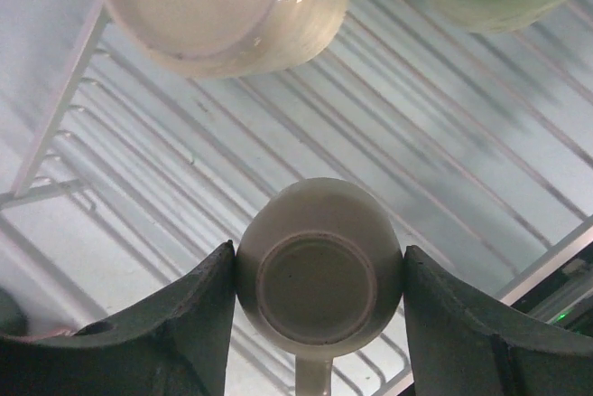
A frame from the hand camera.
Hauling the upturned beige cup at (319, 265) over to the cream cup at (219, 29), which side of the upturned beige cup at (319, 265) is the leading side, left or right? left
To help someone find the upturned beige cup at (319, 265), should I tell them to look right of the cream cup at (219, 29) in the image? yes
